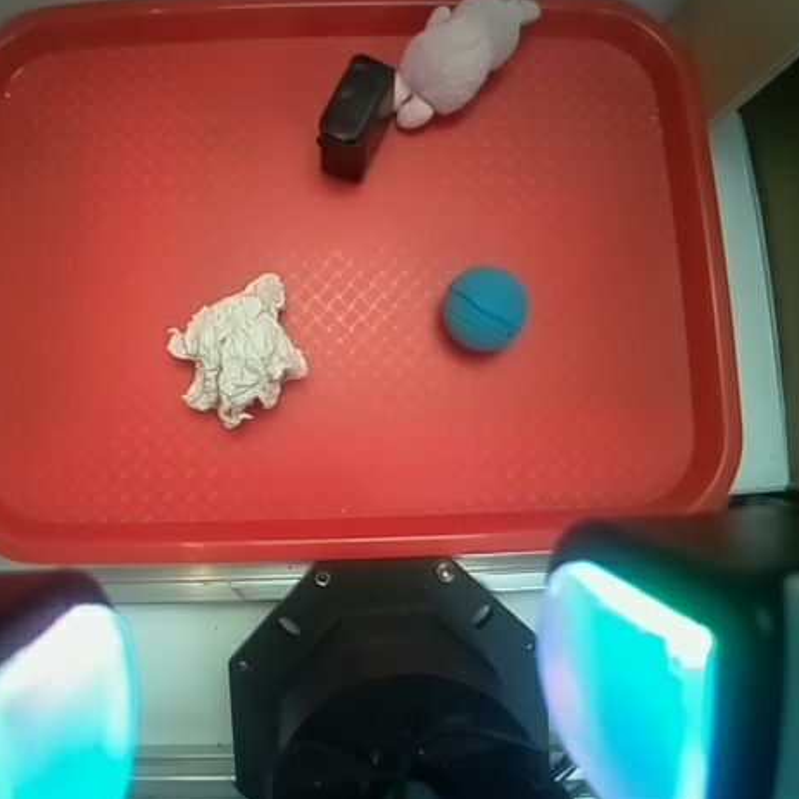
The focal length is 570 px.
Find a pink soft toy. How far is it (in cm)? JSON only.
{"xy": [459, 59], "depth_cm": 26.4}
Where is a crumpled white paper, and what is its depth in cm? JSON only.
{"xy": [235, 347], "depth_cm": 24.4}
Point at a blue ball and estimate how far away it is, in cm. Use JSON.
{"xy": [485, 308], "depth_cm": 25.1}
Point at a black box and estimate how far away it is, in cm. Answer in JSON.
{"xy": [356, 118], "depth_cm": 25.4}
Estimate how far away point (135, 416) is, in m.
0.279
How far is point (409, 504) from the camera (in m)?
0.280
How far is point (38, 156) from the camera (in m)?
0.290
